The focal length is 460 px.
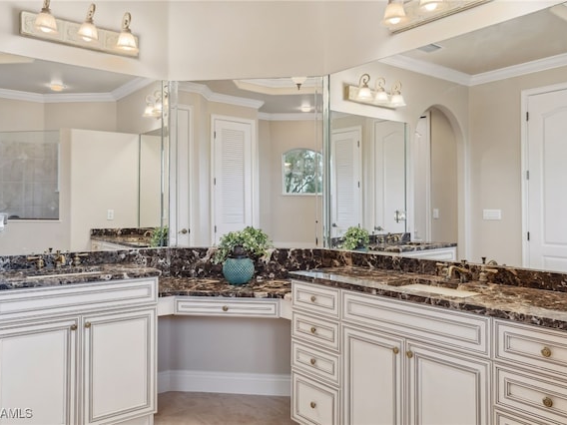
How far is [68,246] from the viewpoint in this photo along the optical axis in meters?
2.93

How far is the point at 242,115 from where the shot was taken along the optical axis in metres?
3.34

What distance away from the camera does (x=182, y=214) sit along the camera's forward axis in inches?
131

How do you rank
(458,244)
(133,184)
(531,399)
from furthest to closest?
(133,184) > (458,244) > (531,399)

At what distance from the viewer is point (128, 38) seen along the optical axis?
301 centimetres

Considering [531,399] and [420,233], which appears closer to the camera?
[531,399]

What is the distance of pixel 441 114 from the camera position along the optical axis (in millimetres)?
2603

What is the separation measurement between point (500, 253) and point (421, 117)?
2.99 feet

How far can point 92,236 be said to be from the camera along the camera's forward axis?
3.01 m

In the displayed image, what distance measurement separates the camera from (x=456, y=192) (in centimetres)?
254

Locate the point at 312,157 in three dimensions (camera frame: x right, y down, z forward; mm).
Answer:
(211, -397, 3323)

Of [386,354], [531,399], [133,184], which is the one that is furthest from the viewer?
[133,184]

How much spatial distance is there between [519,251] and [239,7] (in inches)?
95.1

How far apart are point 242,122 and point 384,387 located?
80.2 inches

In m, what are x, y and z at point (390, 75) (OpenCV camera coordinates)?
(0.66, -0.85, 2.86)

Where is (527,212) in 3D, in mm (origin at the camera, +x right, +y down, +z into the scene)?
(1171, -2, 2229)

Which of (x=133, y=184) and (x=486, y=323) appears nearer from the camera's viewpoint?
(x=486, y=323)

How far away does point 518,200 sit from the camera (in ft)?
7.44

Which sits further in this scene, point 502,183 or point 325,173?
point 325,173

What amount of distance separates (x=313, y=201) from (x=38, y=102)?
74.0 inches

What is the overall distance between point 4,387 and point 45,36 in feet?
6.53

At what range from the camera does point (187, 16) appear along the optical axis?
3295 mm

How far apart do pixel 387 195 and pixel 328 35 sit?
3.91 feet
